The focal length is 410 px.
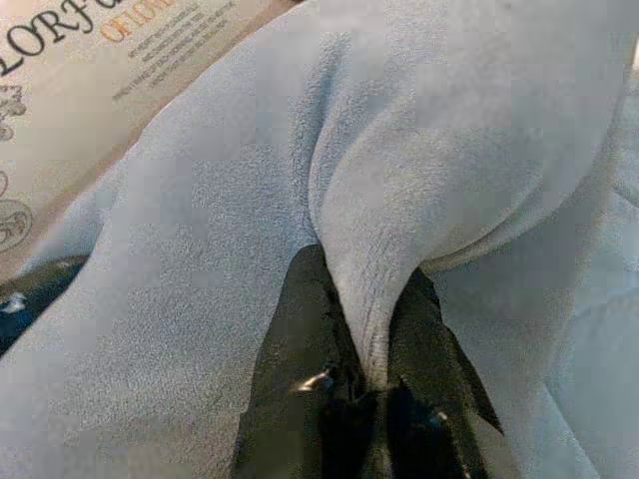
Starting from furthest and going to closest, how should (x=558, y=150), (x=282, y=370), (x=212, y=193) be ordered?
(x=212, y=193), (x=558, y=150), (x=282, y=370)

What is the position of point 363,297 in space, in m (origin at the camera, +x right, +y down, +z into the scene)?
(0.007, 0.010, 0.067)

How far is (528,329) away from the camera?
0.347 ft

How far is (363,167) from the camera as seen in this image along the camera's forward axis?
81 mm

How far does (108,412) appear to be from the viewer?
0.256 feet

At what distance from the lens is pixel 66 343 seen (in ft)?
0.293

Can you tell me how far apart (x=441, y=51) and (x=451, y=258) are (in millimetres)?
45

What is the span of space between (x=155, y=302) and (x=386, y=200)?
0.190 ft

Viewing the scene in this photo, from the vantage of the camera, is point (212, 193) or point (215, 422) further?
point (212, 193)

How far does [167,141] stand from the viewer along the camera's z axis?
0.389 feet

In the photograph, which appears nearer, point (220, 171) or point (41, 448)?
point (41, 448)

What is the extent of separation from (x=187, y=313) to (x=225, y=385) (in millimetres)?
19

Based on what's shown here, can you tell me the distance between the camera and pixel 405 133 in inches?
3.13

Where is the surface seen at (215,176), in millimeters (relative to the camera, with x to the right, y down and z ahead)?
(-29, -16, 111)

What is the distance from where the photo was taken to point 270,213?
0.104 meters

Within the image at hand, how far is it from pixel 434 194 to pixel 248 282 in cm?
4.9

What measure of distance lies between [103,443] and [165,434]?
11 millimetres

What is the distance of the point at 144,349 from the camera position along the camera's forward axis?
0.283 ft

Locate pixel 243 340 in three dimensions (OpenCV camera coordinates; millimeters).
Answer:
(-17, 23, 89)

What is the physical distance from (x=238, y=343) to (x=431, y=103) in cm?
6.5

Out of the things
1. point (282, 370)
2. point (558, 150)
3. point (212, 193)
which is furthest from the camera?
point (212, 193)

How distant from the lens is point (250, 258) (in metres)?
0.101

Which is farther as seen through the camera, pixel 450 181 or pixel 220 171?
pixel 220 171
